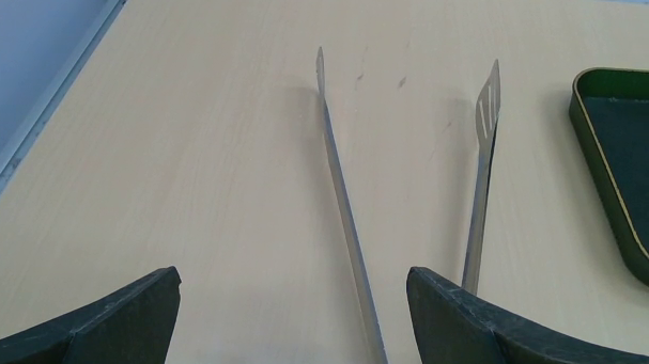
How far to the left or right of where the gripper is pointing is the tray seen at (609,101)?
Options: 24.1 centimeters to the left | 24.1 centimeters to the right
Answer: 24.1 centimeters to the right
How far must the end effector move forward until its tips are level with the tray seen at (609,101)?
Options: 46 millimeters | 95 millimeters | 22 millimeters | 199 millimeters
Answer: 199 millimeters
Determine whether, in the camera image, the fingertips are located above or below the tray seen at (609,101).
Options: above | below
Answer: below
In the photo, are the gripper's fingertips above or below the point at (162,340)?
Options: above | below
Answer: above
